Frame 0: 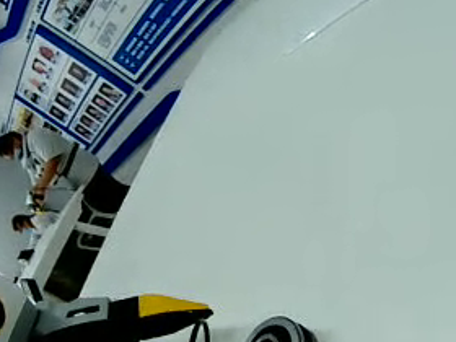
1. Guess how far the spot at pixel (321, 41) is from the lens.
0.41 metres
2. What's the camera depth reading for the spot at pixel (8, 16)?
2.44 metres
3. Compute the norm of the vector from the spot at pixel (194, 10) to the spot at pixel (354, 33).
2.12 metres
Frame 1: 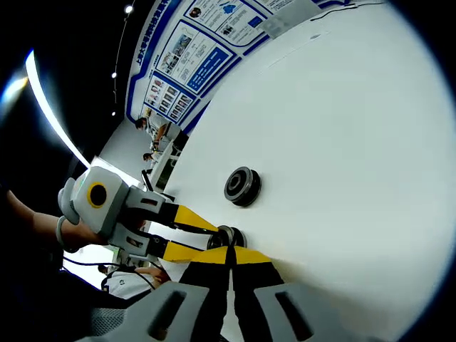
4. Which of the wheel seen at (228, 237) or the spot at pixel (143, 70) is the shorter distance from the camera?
the wheel seen at (228, 237)
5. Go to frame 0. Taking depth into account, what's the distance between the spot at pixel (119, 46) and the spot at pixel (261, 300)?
2.72 metres
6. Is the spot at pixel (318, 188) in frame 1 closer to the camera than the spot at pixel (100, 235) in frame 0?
yes
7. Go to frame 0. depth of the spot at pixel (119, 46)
2.56 metres
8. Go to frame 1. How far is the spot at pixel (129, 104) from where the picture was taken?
3.09 metres
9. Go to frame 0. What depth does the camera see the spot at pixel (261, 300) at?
0.22 metres
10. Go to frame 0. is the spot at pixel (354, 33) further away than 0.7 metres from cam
no
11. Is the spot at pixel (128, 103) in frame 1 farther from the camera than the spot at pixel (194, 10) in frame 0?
yes
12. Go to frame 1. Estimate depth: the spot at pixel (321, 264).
0.07 metres
